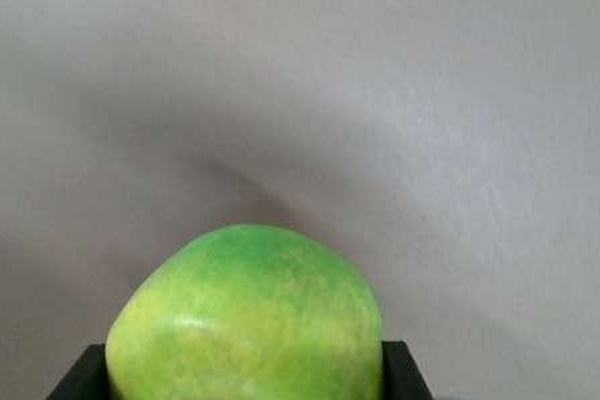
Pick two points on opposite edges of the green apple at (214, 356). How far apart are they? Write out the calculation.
Physical span ≈ 7.3 cm
Opposite edges: (106, 356), (380, 356)
Span in the image = 380 - 106 = 274 px
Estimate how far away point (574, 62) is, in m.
0.25
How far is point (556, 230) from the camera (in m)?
0.25
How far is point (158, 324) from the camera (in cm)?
12.8
